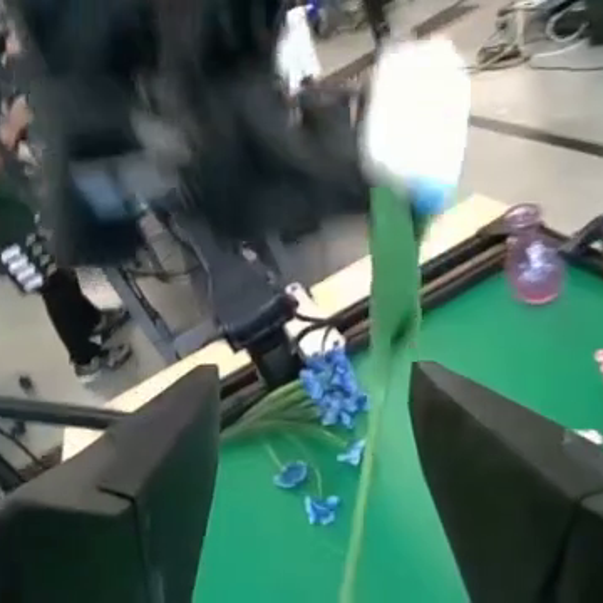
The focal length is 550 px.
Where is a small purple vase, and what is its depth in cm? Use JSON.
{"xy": [531, 260], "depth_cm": 57.7}
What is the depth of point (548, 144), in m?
2.436
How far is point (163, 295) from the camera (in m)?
2.474
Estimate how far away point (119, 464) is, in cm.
6.5
